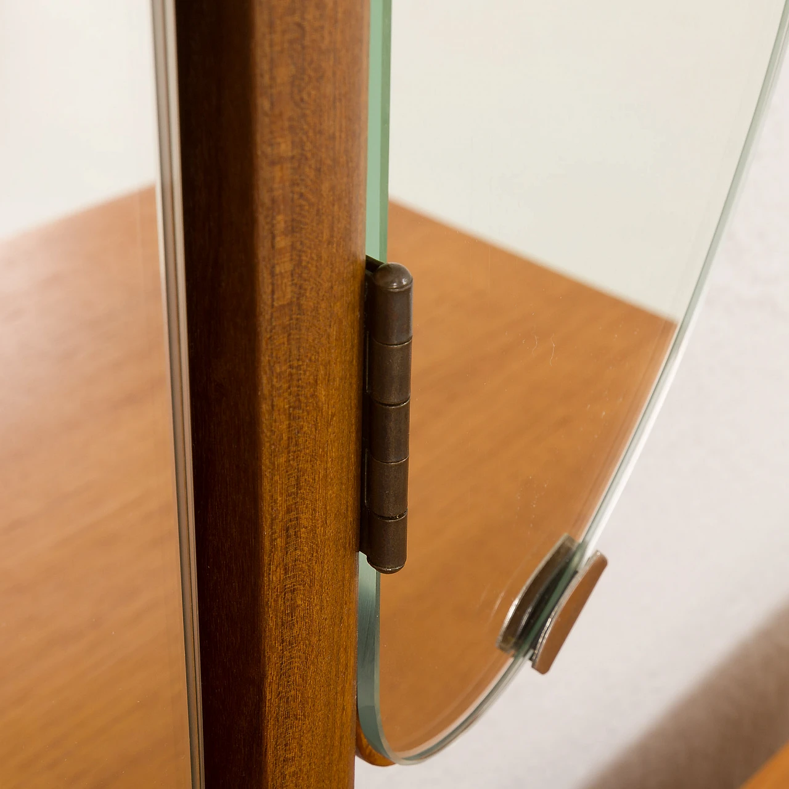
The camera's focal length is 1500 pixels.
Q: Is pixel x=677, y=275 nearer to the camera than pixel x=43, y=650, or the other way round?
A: Pixel x=43, y=650
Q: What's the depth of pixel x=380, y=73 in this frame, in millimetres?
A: ~245 millimetres
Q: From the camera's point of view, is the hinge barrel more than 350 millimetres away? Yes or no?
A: No
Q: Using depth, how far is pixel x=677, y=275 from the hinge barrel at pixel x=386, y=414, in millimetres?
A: ~135 millimetres
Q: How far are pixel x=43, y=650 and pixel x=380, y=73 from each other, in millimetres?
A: ~122 millimetres
